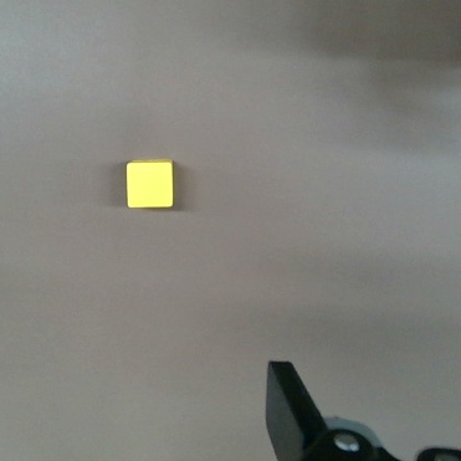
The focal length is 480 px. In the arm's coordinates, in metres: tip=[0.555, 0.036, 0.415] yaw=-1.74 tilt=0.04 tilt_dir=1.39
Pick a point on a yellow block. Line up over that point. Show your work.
Yellow block: pixel (149, 178)
Where the gripper would land: (165, 208)
Offset right in the image ≈ -0.015 m
Offset up in the image ≈ 0.040 m
Image right, in the arm's axes = (cos(yaw), sin(yaw)) = (cos(-1.74), sin(-1.74)) = (-0.168, -0.986)
Image up, in the arm's axes = (-sin(yaw), cos(yaw)) = (0.986, -0.168)
Move = offset right * image right + offset up * image up = -0.015 * (-0.168, -0.986) + 0.040 * (0.986, -0.168) = (0.042, 0.008) m
Target = tip + move = (0.555, 0.036) + (0.042, 0.008) = (0.597, 0.044) m
Length of the move = sqrt(0.042^2 + 0.008^2) = 0.043 m
Lined up already (within 0.02 m)? 0.043 >= 0.02, so no
